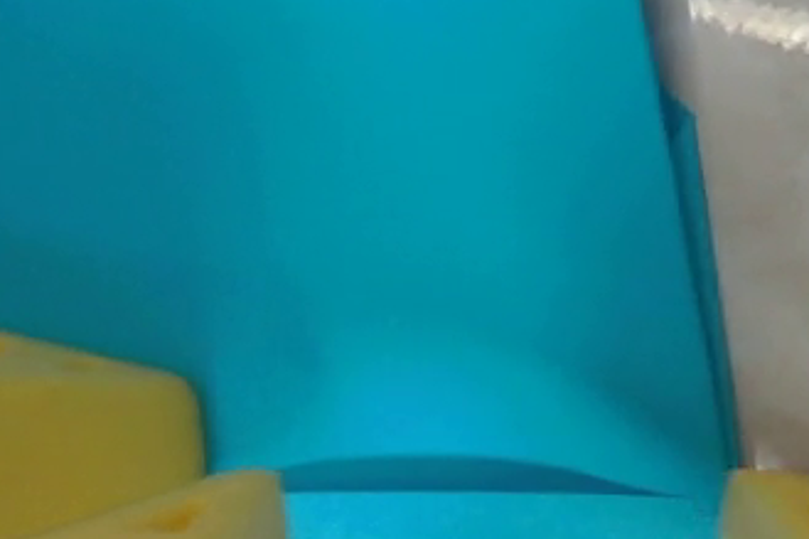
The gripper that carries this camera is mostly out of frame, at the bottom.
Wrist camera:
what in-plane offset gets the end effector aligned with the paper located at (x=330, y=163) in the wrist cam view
left 2.2cm, up 1.7cm
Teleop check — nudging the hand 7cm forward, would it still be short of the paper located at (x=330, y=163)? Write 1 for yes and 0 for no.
0
